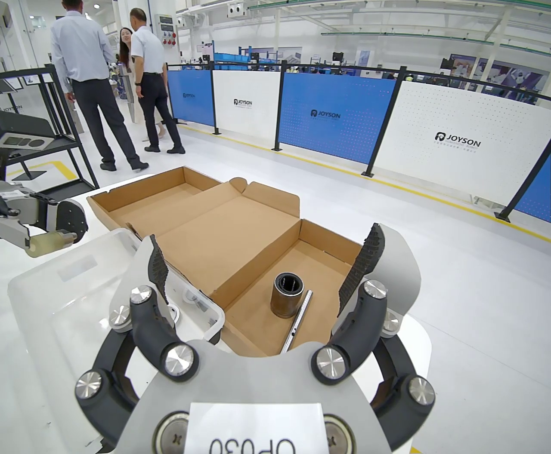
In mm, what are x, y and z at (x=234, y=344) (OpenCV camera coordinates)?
(-37, 175, 299)

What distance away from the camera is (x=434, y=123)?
6.609 ft

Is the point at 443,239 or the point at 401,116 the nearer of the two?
the point at 443,239

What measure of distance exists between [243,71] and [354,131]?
183.1 cm

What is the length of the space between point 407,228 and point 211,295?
1943mm

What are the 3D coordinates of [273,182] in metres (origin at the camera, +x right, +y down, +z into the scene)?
(0.132, -0.444, 2.324)

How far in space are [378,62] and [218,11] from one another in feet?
12.783

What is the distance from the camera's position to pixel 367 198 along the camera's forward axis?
6.918 ft

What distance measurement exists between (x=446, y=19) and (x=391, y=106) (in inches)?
92.30

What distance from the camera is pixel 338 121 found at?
8.433 feet

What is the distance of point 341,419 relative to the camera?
0.167 ft

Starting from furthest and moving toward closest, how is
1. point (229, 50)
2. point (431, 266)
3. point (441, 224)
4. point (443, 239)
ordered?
point (229, 50), point (441, 224), point (443, 239), point (431, 266)

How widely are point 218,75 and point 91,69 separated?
1.976 metres

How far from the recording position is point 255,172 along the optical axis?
254.0cm

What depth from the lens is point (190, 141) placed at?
343.5 centimetres

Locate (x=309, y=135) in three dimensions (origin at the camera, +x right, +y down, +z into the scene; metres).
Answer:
(0.686, -1.218, 2.876)

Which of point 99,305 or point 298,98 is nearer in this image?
point 99,305

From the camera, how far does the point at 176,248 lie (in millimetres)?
430

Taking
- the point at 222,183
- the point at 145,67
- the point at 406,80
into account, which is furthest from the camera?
the point at 145,67

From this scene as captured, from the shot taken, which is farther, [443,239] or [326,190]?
[326,190]

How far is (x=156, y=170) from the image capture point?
2479mm

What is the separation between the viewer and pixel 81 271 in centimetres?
38.2

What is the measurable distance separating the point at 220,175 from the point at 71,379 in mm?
2304
